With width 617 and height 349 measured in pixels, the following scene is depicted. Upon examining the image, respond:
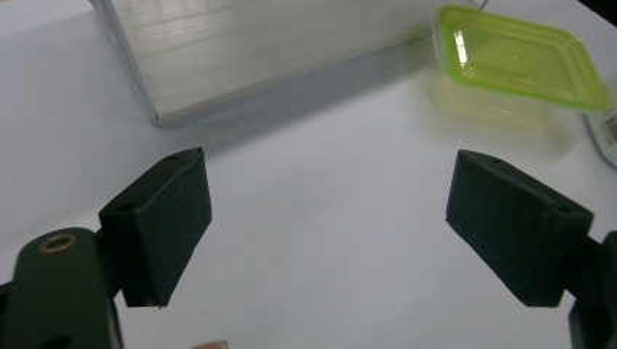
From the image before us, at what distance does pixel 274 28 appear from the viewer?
0.992 feet

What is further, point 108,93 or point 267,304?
point 108,93

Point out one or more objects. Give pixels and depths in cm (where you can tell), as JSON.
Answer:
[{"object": "yellow-green lid", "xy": [520, 61], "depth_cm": 28.7}, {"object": "white wire basket", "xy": [240, 44]}]

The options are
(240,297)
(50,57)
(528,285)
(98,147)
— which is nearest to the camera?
(528,285)

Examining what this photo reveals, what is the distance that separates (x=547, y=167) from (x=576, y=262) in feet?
0.91

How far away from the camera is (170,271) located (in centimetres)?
8.3

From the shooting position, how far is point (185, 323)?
0.19 metres

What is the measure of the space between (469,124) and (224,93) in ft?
0.75

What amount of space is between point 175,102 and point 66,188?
0.10 m

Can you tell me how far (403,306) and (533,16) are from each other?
0.44 m

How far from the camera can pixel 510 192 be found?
82 mm

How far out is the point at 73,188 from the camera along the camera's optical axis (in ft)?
0.70

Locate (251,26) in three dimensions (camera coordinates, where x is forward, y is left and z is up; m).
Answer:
(0.298, 0.055, 0.140)

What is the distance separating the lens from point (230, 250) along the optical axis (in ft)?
0.69

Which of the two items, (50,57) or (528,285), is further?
(50,57)

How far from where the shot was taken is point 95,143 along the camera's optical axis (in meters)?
0.23

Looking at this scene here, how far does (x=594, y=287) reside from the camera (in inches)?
2.56

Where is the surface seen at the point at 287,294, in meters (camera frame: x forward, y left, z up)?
(0.202, 0.014, -0.077)
